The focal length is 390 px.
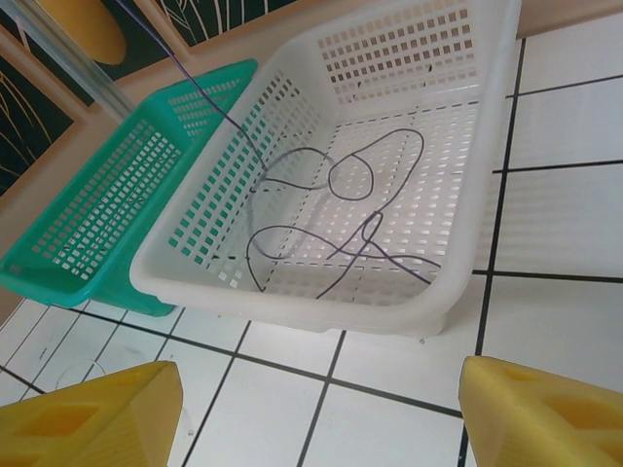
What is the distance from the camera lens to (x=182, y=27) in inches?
24.39

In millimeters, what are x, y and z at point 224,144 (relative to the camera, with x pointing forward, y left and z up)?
(382, 86, 93)

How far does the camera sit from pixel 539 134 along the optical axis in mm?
326

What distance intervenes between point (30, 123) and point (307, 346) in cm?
72.6

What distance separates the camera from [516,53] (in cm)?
40.4

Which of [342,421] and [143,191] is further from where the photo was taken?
[143,191]

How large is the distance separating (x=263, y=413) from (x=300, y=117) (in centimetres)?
32.5

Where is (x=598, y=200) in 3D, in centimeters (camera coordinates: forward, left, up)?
(26.7, -20.1, 2.6)

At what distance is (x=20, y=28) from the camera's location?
70.1 centimetres

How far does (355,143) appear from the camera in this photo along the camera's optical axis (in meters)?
0.440

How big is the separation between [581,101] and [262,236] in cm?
31.3

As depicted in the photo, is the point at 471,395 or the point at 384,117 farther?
the point at 384,117

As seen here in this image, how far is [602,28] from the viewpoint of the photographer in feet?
1.203

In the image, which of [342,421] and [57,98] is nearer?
[342,421]

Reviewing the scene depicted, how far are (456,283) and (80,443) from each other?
0.147 m

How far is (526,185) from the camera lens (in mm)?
303

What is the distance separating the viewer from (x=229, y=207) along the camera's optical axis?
379 millimetres

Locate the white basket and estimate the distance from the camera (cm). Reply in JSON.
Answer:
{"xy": [321, 307], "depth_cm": 19.4}
